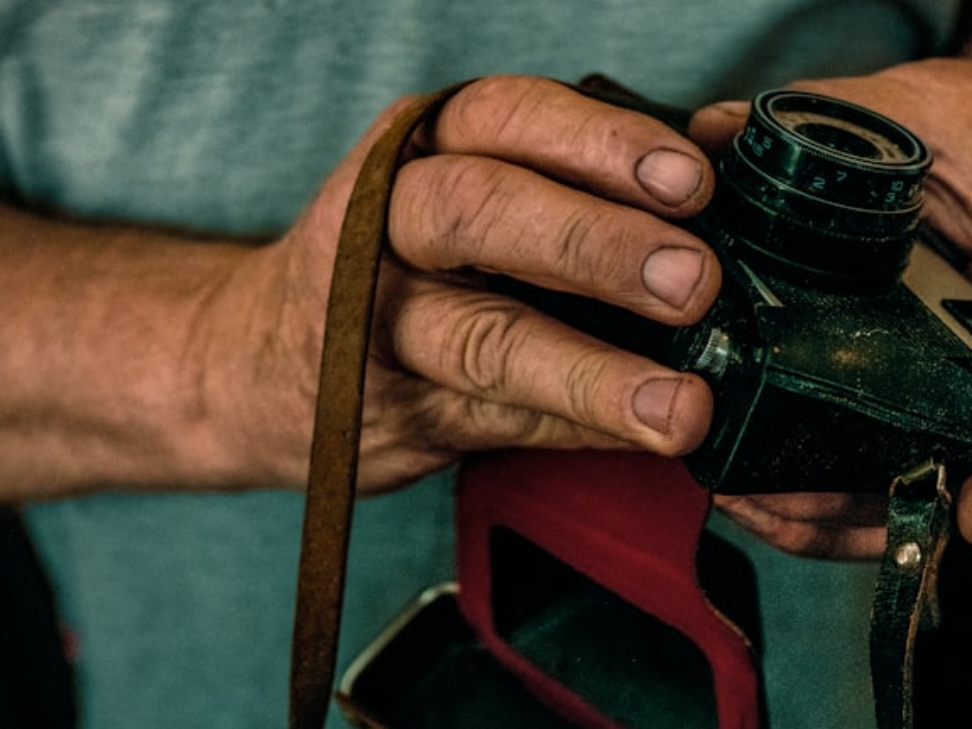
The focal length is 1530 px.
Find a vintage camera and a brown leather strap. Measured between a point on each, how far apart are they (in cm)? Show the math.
Vintage camera: at (830, 313), depth ≈ 35.4 cm
Brown leather strap: at (337, 498), depth ≈ 35.7 cm
Difference across the image ≈ 12.2 cm
Depth difference = 35.7 - 35.4 = 0.3 cm
Total distance = sqrt(difference across the image^2 + depth difference^2) = sqrt(12.2^2 + 0.3^2) = 12.2 cm
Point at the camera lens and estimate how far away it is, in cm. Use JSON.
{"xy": [822, 191], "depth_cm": 35.2}
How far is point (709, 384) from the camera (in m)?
0.34
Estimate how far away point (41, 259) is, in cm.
46.2
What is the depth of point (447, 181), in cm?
34.9
